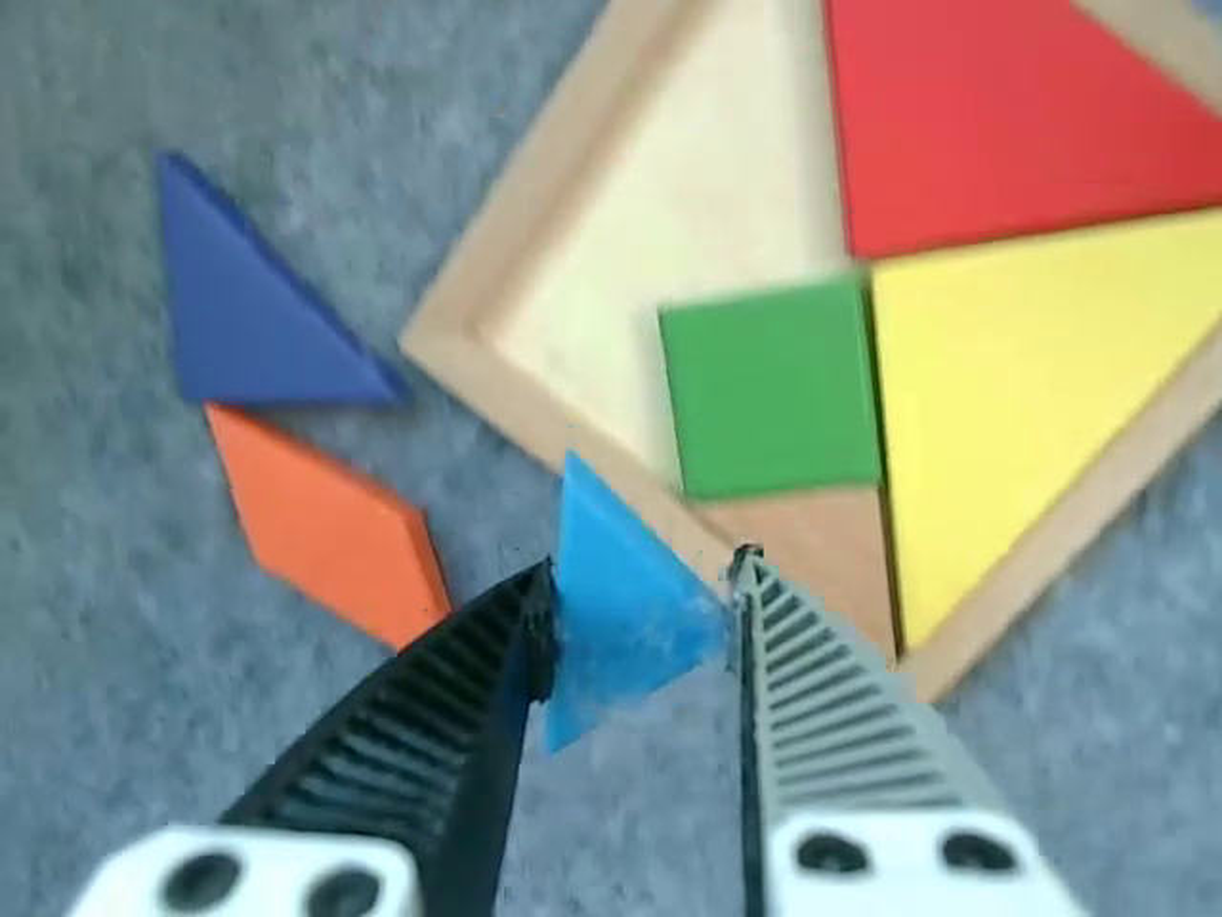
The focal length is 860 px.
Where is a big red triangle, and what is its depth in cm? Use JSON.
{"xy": [995, 115], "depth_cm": 14.0}
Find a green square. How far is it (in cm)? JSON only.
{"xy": [774, 388], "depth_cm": 15.3}
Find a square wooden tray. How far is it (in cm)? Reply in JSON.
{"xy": [520, 195], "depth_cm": 15.6}
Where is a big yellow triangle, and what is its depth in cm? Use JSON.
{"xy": [1043, 371], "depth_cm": 14.5}
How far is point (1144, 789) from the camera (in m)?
0.164
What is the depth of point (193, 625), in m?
0.194
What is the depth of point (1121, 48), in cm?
13.6
